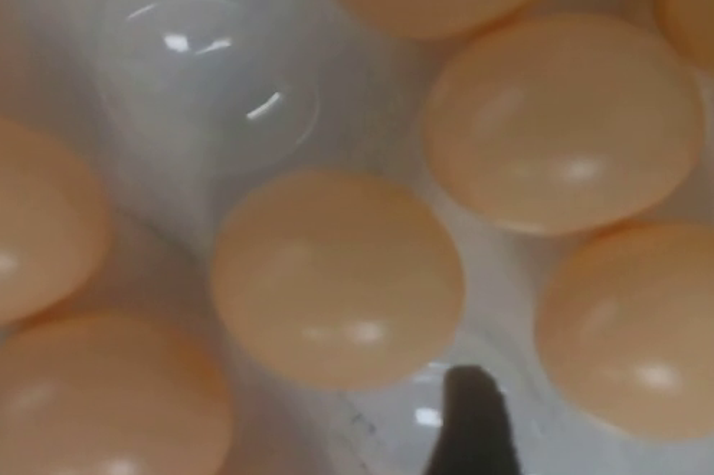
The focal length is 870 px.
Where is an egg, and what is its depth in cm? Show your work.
Pixel: (566, 123)
Opposite edges: (424, 152), (698, 95)
Apparent size = √((698 - 424)² + (152 - 95)²) = 280 px
Real size ≈ 5.7 cm
Distance from the camera = focal length × real size / apparent size = 870 × 5.7 / 280 = 17.7 cm
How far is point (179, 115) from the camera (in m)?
0.21
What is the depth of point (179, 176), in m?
0.21
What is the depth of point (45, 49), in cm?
20.2
